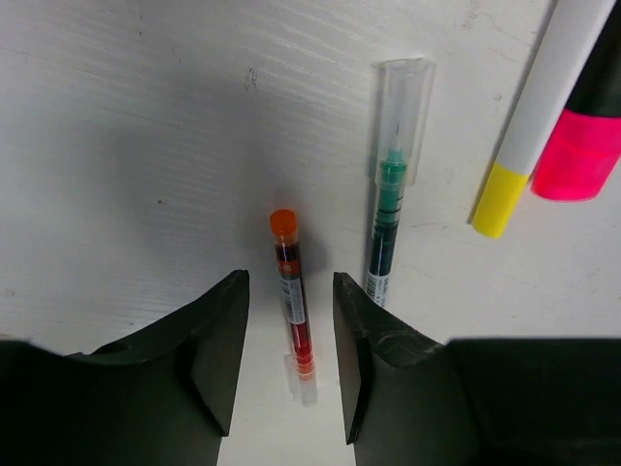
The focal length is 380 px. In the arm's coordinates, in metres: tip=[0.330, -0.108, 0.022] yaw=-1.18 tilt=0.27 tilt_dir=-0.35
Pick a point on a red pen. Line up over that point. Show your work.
Red pen: pixel (283, 222)
Spot straight below the gripper: (288, 276)
Gap right in the image ~ -0.001 m
Gap up in the image ~ 0.024 m
Image right, in the arm's axes = (cos(yaw), sin(yaw)) = (cos(-1.18), sin(-1.18)) = (0.381, -0.925)
Image up, in the arm's axes = (-sin(yaw), cos(yaw)) = (0.925, 0.381)
Move = gap right * image right + gap up * image up = -0.001 * (0.381, -0.925) + 0.024 * (0.925, 0.381) = (0.022, 0.010) m
New position = tip + move = (0.330, -0.108) + (0.022, 0.010) = (0.352, -0.098) m
Length of the move = sqrt(0.022**2 + 0.010**2) = 0.024 m
Lined up before the move (within 0.02 m)? 0.024 >= 0.02, so no
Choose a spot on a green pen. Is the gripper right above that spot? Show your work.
Green pen: pixel (406, 92)
Spot straight below the gripper: (288, 276)
Gap right in the image ~ 0.039 m
Gap up in the image ~ 0.068 m
Image right, in the arm's axes = (cos(yaw), sin(yaw)) = (cos(-1.18), sin(-1.18)) = (0.381, -0.925)
Image up, in the arm's axes = (-sin(yaw), cos(yaw)) = (0.925, 0.381)
Move = gap right * image right + gap up * image up = 0.039 * (0.381, -0.925) + 0.068 * (0.925, 0.381) = (0.078, -0.010) m
New position = tip + move = (0.330, -0.108) + (0.078, -0.010) = (0.408, -0.118) m
Length of the move = sqrt(0.078**2 + (-0.010)**2) = 0.079 m
Lined up (within 0.02 m)? 0.079 >= 0.02, so no
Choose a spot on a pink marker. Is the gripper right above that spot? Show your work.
Pink marker: pixel (580, 154)
Spot straight below the gripper: (288, 276)
Gap right in the image ~ 0.099 m
Gap up in the image ~ 0.049 m
Image right, in the arm's axes = (cos(yaw), sin(yaw)) = (cos(-1.18), sin(-1.18)) = (0.381, -0.925)
Image up, in the arm's axes = (-sin(yaw), cos(yaw)) = (0.925, 0.381)
Move = gap right * image right + gap up * image up = 0.099 * (0.381, -0.925) + 0.049 * (0.925, 0.381) = (0.083, -0.073) m
New position = tip + move = (0.330, -0.108) + (0.083, -0.073) = (0.413, -0.181) m
Length of the move = sqrt(0.083**2 + (-0.073)**2) = 0.111 m
Lined up (within 0.02 m)? 0.111 >= 0.02, so no
